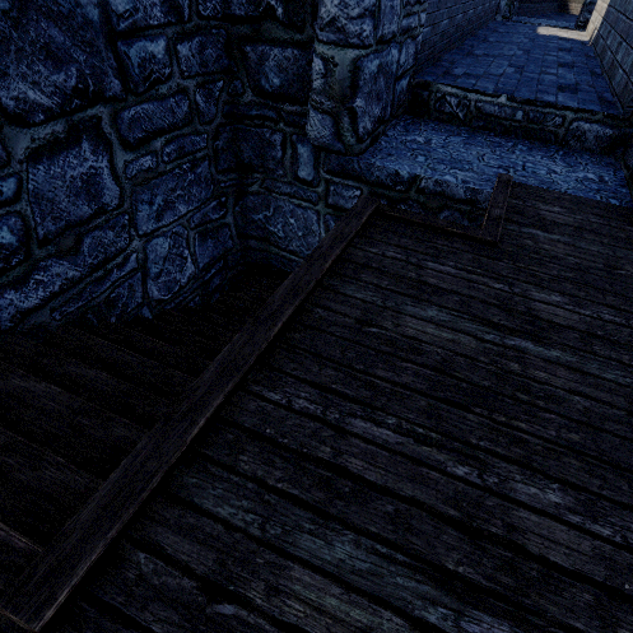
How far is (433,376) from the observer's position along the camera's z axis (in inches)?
84.8

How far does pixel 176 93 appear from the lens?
395cm

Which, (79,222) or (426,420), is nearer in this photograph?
(426,420)

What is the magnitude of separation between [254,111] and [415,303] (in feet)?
10.7

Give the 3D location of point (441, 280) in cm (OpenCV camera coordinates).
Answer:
(88, -25, 280)

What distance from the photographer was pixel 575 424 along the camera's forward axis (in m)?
1.96

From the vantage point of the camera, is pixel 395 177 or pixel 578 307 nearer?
pixel 578 307

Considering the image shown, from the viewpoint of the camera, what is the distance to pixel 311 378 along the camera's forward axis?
211cm

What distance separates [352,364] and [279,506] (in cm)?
82

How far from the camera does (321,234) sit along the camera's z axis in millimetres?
5249

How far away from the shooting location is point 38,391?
2.48 metres

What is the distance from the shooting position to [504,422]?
1960 millimetres

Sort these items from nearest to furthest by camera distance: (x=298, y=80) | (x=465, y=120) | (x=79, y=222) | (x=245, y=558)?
(x=245, y=558), (x=79, y=222), (x=298, y=80), (x=465, y=120)

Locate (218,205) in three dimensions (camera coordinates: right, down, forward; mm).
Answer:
(-1202, -1377, 5138)

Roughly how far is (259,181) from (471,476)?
439 cm

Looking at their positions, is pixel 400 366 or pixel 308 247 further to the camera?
pixel 308 247

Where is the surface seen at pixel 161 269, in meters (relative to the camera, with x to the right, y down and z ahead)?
(-1.68, -0.51, 4.56)

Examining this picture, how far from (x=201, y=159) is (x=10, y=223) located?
2121 mm

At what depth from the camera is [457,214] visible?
4.31 metres

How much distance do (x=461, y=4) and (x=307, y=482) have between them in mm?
8555

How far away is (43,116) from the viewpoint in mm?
2951

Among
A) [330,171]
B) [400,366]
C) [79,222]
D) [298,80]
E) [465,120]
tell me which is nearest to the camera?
[400,366]

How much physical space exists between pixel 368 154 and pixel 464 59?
12.8ft
